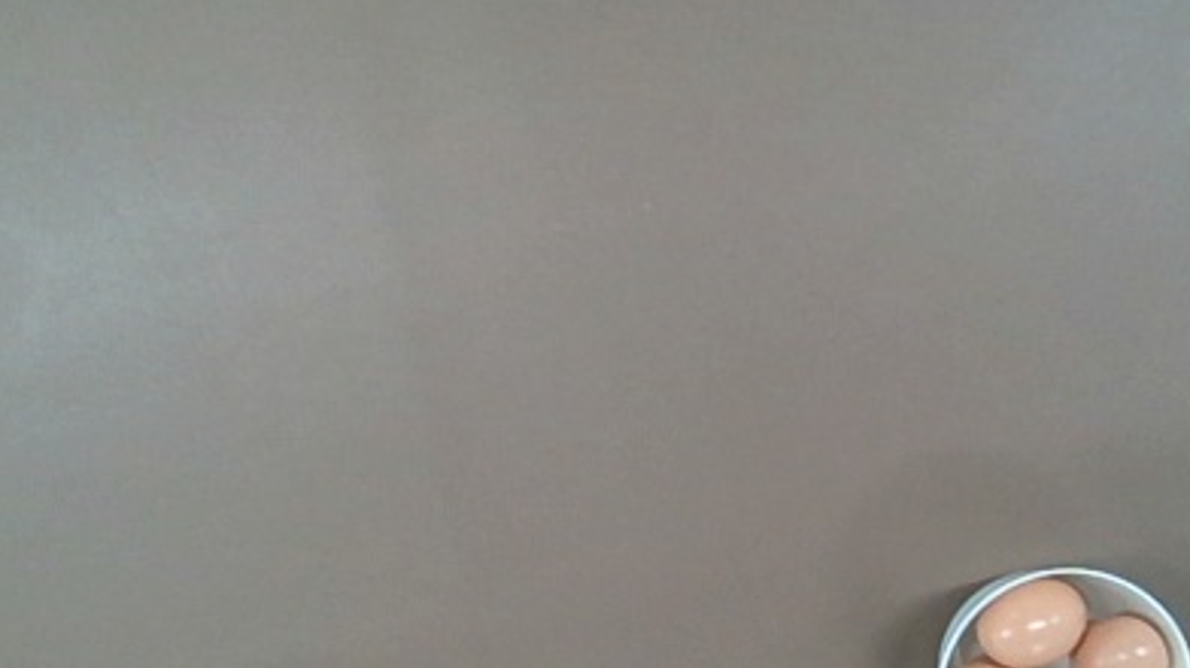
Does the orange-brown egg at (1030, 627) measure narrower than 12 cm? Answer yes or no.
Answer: yes
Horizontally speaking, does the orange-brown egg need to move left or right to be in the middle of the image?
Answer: left
